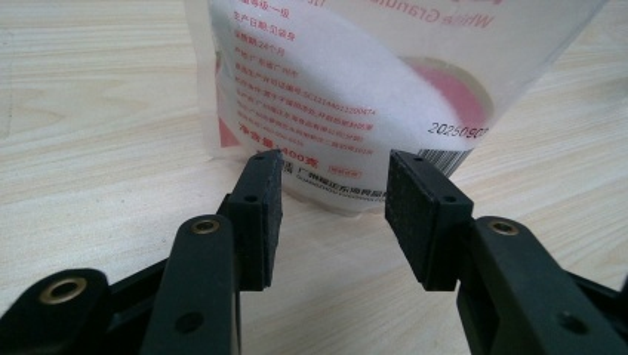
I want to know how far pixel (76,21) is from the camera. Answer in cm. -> 21 cm
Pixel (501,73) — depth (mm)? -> 100 mm
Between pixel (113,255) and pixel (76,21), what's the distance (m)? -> 0.17 m
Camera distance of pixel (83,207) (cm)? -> 14 cm
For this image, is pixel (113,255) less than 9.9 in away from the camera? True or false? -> true
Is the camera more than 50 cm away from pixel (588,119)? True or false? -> false
